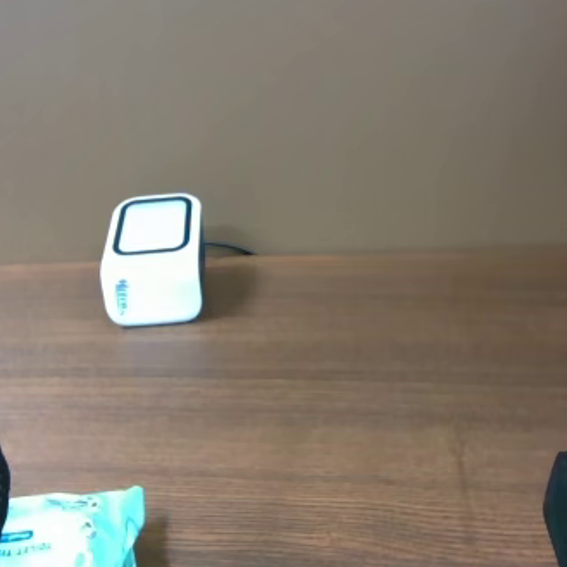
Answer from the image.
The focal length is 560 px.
Q: Subtracting the camera distance of the white barcode scanner from that of the mint-green pouch, is the result negative or positive?
A: negative
Q: Suppose the mint-green pouch and the white barcode scanner were aligned directly in front of the lens, one behind the other. Which would be hidden, the white barcode scanner or the mint-green pouch?
A: the white barcode scanner
Q: Which half of the frame is the better place to drop a tool that must not touch the white barcode scanner, left or right?
A: right
Q: If a hand at the photo's centre reaches for the mint-green pouch, does it go left or right?
A: left
